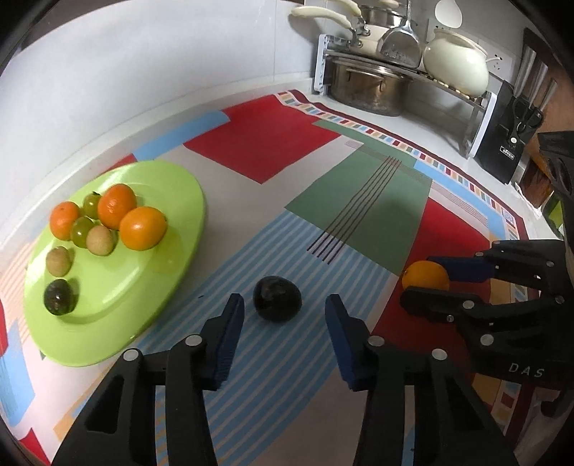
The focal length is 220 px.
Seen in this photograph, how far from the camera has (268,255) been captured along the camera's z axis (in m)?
0.15

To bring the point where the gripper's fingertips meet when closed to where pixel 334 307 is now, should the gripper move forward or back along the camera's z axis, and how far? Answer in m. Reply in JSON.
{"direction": "back", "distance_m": 0.030}

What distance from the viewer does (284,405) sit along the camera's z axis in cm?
9.5

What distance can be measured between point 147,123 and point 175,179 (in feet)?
0.45

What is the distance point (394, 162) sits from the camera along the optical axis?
253mm

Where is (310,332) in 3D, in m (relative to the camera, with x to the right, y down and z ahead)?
(0.015, 0.052, 0.122)

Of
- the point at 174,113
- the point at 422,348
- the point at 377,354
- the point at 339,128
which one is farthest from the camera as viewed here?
the point at 339,128

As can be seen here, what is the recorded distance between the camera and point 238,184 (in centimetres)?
20.4

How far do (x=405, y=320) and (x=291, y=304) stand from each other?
8.0 centimetres

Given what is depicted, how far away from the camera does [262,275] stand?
145 mm

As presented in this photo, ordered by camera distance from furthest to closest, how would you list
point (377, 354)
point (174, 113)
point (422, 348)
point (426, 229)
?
point (174, 113) → point (426, 229) → point (422, 348) → point (377, 354)

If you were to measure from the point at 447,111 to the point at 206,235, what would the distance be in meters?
0.67

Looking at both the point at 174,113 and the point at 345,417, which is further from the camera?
the point at 174,113

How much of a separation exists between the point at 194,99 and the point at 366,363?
1.200 feet

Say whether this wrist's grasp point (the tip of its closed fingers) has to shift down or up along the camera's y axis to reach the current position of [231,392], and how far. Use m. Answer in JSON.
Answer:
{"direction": "down", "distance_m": 0.046}

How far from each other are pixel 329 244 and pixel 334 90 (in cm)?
44.4

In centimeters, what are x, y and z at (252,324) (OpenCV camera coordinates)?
(-1.9, 4.8, 12.3)

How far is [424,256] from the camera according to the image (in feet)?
0.52

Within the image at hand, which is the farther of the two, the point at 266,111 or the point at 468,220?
the point at 266,111

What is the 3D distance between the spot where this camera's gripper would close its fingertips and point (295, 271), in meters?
0.02

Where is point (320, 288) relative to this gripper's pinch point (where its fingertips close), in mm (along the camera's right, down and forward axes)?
(24, -5, 10)

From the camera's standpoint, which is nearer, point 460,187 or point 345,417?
point 345,417

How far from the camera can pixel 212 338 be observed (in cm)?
7.7

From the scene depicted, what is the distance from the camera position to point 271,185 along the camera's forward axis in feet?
0.67

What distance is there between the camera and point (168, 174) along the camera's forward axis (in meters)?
0.19

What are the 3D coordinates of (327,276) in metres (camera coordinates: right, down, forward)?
(0.029, 0.022, 0.146)

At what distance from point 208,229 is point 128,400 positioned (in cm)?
14.0
